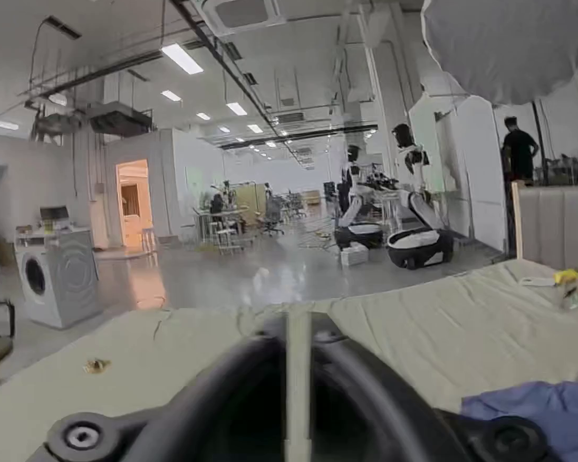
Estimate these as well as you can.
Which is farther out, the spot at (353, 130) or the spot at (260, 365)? That would be the spot at (353, 130).
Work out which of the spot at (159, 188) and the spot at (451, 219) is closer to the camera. The spot at (451, 219) is closer to the camera.
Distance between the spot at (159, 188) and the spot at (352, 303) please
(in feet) The distance is about 22.8 ft.
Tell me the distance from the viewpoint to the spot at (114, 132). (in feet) Around 21.4 ft.
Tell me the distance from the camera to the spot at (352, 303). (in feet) The depth is 4.0 ft.
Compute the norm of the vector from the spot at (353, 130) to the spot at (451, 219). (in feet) I get 13.7 ft.
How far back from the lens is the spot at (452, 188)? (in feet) About 12.0 ft from the camera.
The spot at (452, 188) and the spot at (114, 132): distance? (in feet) It comes to 24.7 ft.
